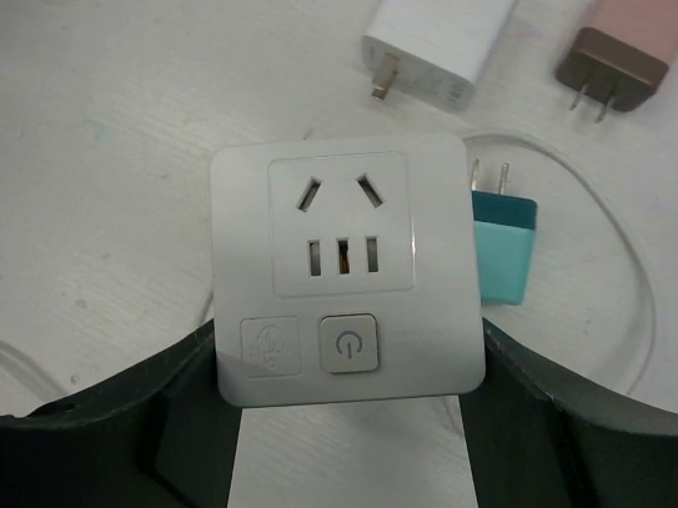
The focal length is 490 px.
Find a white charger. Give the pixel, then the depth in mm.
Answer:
(446, 28), 203 mm

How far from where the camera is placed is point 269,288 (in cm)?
10.7

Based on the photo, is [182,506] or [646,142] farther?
[646,142]

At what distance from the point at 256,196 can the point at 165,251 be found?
14.2cm

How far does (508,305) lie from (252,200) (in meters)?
0.132

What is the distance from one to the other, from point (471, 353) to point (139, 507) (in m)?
0.068

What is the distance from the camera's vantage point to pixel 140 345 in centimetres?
23.2

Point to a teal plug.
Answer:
[500,246]

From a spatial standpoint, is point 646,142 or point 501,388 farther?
point 646,142

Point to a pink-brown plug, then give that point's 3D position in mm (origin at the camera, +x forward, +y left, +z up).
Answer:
(622, 44), at (200, -119, 88)

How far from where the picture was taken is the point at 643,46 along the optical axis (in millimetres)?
199

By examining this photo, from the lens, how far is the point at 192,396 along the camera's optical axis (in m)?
0.096

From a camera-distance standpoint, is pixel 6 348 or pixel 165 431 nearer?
pixel 165 431

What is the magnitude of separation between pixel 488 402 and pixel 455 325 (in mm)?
19

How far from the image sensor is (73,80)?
0.248 metres

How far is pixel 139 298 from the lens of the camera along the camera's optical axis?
0.235 meters

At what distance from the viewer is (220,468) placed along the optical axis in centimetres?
11.4

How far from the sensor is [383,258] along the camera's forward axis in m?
0.106

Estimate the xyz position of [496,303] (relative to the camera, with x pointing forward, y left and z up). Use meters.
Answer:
(0.221, -0.072, -0.023)

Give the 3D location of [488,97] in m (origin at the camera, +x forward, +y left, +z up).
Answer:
(0.230, -0.071, 0.074)

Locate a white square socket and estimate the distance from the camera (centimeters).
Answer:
[345, 271], 10.8 centimeters
